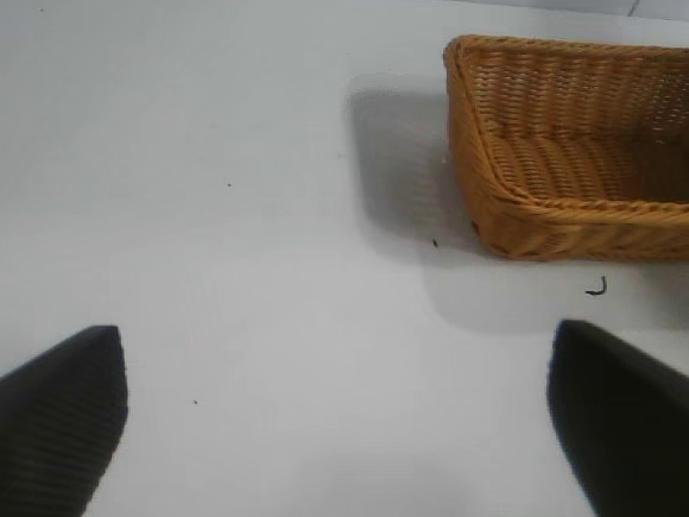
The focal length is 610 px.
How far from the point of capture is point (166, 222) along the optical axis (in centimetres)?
45.1

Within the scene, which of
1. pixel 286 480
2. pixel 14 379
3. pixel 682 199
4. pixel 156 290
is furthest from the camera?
pixel 682 199

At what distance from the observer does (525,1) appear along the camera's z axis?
693 mm

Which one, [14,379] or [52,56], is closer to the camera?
[14,379]

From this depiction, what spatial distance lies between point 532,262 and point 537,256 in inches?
0.96

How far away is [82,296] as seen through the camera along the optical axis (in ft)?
1.331

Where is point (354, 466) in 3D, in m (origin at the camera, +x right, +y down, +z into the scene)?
(0.006, 0.120, 0.361)

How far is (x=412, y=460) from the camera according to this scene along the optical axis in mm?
368

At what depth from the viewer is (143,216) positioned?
45.2 cm

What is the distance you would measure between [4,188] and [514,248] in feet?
1.221

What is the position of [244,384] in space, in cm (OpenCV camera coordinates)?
(-6.2, 7.8, 38.3)

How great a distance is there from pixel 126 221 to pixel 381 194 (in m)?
0.197

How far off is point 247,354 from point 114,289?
10.2 centimetres

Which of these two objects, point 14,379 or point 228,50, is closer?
point 14,379

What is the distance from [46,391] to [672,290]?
1.568ft

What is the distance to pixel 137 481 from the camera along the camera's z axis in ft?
1.121

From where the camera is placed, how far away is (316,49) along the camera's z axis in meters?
0.600

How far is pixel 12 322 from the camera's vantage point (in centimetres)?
38.8

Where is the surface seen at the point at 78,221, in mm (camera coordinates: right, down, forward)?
(-190, -27, 442)

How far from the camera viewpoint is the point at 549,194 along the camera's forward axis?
497 millimetres

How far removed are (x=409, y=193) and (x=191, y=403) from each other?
0.239 m

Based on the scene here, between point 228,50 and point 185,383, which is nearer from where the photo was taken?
point 185,383

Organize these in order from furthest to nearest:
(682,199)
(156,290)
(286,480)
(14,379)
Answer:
1. (682,199)
2. (156,290)
3. (286,480)
4. (14,379)
